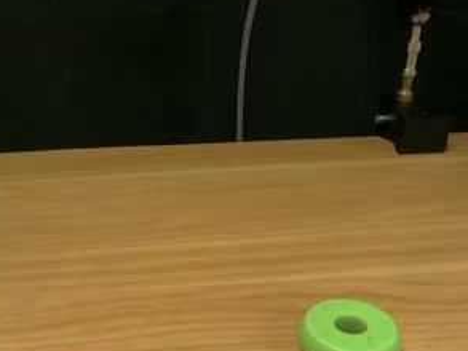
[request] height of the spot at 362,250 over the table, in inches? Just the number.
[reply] 0.0
